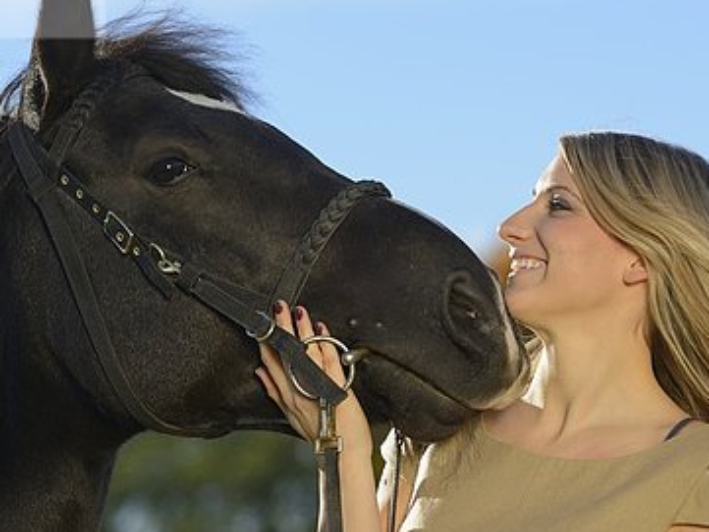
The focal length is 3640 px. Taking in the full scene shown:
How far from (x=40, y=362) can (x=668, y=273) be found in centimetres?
154

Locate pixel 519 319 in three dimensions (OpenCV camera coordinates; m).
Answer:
(0.36, 0.11, 7.88)

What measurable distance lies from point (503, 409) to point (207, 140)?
3.72 ft

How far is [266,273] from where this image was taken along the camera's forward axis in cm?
721

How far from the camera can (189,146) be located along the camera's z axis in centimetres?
724

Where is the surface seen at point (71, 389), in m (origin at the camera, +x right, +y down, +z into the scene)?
(-0.56, 0.25, 7.22)

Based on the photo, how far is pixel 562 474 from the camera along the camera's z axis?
7653 millimetres

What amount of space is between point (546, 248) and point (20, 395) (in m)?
1.34

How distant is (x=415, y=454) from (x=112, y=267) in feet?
4.00

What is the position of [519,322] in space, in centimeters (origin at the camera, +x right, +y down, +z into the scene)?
(36, 13, 804)

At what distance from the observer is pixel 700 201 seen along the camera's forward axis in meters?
8.11

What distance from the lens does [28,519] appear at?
7009 millimetres

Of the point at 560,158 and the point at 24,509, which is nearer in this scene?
the point at 24,509

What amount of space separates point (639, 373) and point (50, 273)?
148 centimetres

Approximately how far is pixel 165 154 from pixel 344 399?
609 millimetres

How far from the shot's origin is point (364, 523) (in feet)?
25.2

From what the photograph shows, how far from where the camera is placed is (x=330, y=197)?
23.9ft

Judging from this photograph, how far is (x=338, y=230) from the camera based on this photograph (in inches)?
284

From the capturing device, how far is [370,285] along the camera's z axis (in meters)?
7.16
